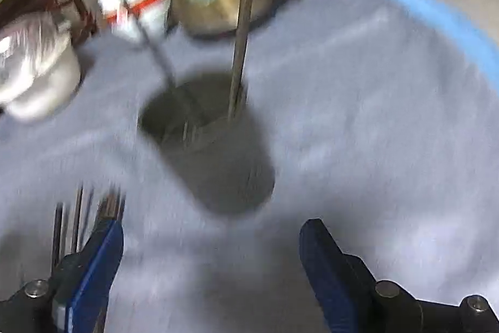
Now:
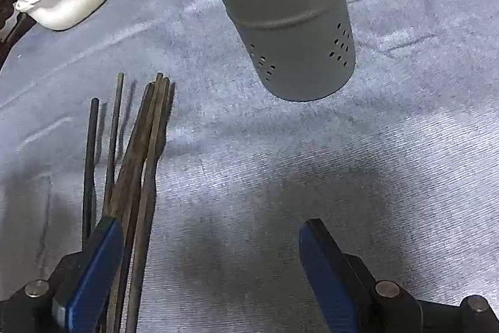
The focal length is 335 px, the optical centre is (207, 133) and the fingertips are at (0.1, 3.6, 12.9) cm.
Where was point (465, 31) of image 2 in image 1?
[381, 143]
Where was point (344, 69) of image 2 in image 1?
[261, 195]
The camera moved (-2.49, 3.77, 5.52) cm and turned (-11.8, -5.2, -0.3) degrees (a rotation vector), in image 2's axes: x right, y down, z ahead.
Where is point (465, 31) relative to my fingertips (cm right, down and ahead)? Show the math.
In image 1: (381, 143)
Lens distortion: too large to triangulate
Depth ≈ 19.4 cm
Right of the camera ≈ 20.2 cm
Down from the camera ≈ -8.0 cm
From the fingertips = (right, down, depth) − fingertips = (20.2, -8.0, 19.4) − (0.1, 3.6, 12.9) = (20.1, -11.6, 6.5) cm
If I closed now, would that point be between the fingertips? no
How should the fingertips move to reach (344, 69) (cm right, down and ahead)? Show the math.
In image 1: (261, 195)
Lens distortion: too large to triangulate
Depth ≈ 20.8 cm
Right of the camera ≈ 9.2 cm
Down from the camera ≈ -4.3 cm
From the fingertips = (right, down, depth) − fingertips = (9.2, -4.3, 20.8) − (0.1, 3.6, 12.9) = (9.1, -7.9, 7.9) cm
If I closed now, would that point be between the fingertips? no
